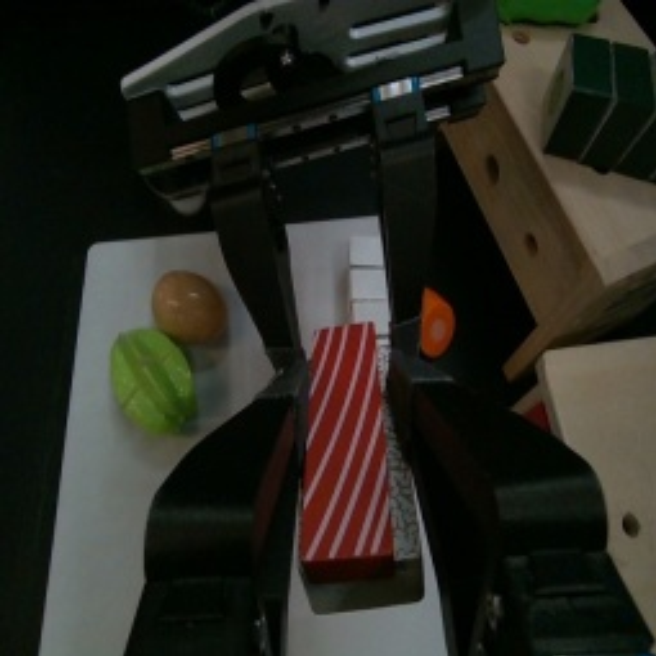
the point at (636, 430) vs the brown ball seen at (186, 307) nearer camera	point at (636, 430)
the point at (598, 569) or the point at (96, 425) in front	point at (598, 569)
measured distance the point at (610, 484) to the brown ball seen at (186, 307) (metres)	0.278
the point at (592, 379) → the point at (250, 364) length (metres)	0.232
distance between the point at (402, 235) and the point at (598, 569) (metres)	0.106
